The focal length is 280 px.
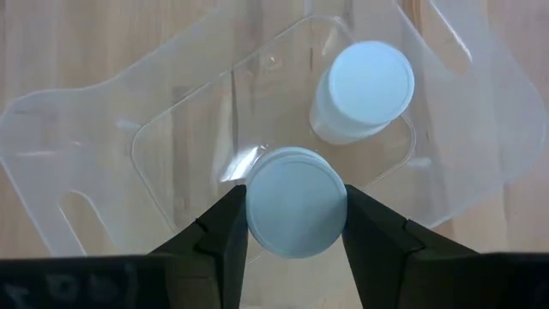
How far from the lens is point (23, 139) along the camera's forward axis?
0.685 ft

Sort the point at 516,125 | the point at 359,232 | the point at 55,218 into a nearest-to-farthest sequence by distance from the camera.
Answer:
the point at 359,232 → the point at 516,125 → the point at 55,218

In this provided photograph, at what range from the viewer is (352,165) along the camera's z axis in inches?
7.47

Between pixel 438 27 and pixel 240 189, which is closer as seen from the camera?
pixel 240 189

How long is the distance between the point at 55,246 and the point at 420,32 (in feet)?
0.99

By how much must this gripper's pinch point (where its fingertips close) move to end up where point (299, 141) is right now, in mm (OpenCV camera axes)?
(8, -27, 84)

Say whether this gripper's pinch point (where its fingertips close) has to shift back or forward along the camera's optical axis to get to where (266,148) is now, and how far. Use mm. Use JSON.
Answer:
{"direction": "forward", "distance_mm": 85}

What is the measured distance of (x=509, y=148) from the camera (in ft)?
0.60

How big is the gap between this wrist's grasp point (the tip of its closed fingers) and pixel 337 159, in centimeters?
8.9

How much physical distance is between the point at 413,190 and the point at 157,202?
0.18m

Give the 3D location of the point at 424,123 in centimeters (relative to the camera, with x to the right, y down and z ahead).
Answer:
(10.2, -2.1, 18.8)

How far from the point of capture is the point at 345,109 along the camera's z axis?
120mm

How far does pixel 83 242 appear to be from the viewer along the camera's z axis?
0.661 ft

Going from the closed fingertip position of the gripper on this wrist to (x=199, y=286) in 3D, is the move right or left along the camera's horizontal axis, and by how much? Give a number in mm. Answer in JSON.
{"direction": "left", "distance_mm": 24}

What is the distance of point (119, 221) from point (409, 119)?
21.5 centimetres

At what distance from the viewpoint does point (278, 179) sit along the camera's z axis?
99 mm

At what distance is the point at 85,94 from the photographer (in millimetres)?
207

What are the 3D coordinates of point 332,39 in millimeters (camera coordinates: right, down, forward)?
(41, -80, 196)

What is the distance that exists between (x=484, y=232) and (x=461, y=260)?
17.2cm

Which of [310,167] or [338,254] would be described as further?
[338,254]

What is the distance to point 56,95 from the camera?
0.21 meters

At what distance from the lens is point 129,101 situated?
0.20 metres

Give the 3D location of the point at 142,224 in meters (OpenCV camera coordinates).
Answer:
(-0.093, 0.050, 0.199)

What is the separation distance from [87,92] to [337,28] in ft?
0.62

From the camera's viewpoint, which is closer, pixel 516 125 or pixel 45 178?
pixel 516 125

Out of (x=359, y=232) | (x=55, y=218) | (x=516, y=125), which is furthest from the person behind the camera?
(x=55, y=218)

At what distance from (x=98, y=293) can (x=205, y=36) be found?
199 millimetres
